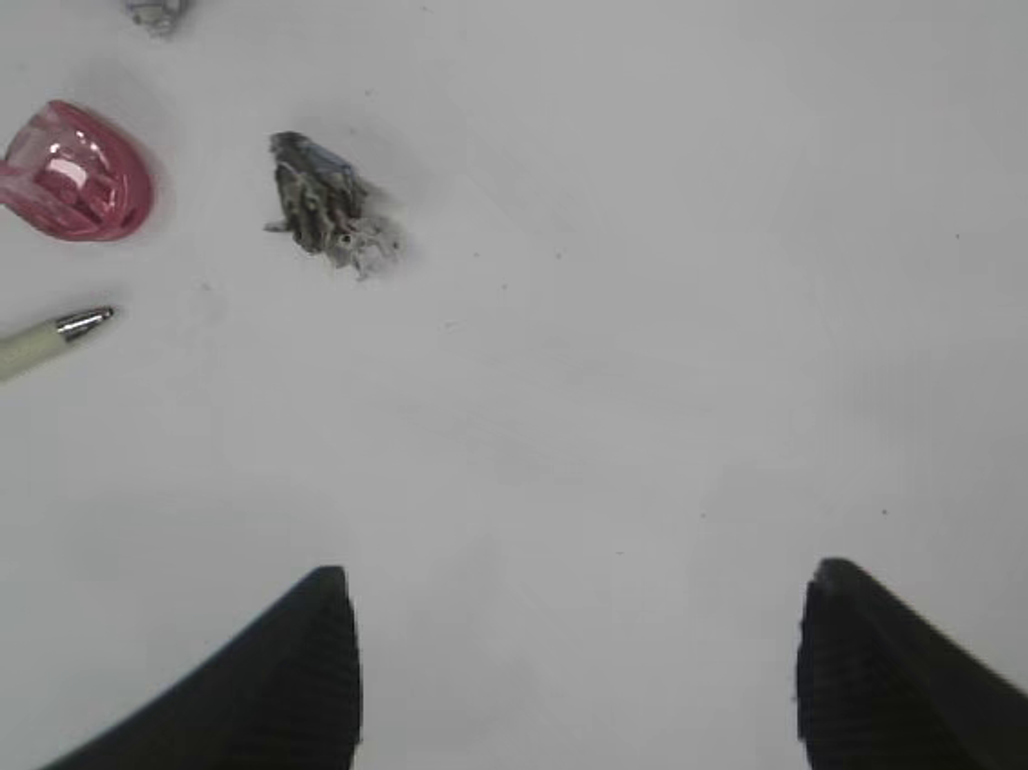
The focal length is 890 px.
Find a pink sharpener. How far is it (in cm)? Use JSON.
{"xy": [75, 177], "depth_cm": 27.8}
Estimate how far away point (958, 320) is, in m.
0.311
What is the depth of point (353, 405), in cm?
30.9
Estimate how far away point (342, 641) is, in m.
0.107
